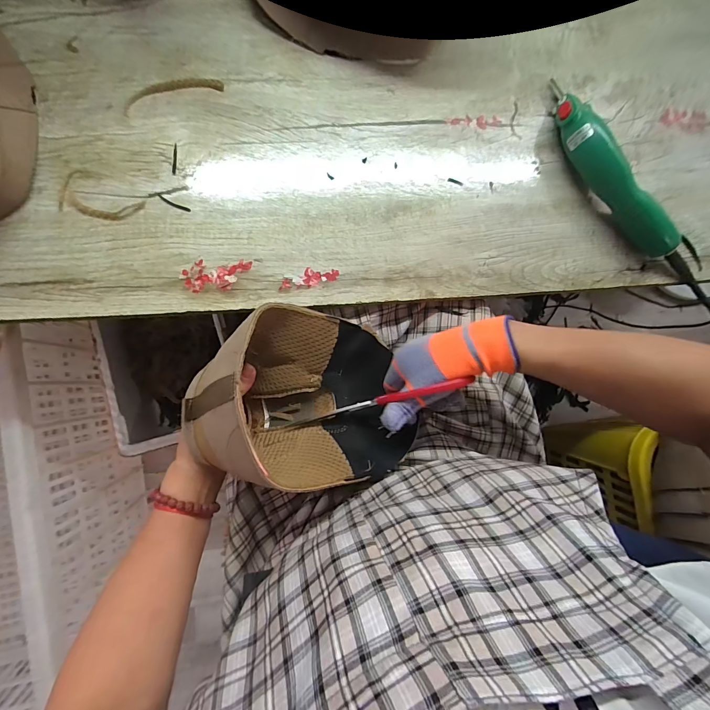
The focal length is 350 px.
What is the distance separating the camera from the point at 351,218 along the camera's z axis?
402 mm

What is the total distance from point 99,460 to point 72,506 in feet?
0.364

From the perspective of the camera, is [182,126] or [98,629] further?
[182,126]

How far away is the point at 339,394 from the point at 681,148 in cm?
55.8

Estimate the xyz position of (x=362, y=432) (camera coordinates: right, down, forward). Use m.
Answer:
(0.008, 0.083, 0.372)

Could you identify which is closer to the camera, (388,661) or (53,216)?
(388,661)

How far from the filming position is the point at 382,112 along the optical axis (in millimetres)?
420

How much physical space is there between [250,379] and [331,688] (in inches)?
10.58

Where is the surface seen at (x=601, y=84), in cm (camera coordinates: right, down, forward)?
(32.7, -36.0, 46.1)

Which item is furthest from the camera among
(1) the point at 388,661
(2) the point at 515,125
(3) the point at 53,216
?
(2) the point at 515,125

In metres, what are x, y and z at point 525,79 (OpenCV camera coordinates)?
(0.219, -0.353, 0.446)

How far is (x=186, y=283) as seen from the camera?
37.3 cm

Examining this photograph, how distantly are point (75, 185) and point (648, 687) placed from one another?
0.572 metres

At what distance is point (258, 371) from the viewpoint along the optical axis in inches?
14.52

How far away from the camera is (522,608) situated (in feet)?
0.566

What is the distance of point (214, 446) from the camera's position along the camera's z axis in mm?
290

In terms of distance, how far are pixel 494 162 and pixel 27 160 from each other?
51.3cm

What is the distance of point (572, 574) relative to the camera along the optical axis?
188mm

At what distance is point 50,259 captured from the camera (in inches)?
14.19

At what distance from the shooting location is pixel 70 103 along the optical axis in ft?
1.240

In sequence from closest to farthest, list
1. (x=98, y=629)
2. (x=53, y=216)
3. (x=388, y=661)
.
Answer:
(x=388, y=661)
(x=98, y=629)
(x=53, y=216)

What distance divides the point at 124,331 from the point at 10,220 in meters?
0.434

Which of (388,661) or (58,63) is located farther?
(58,63)
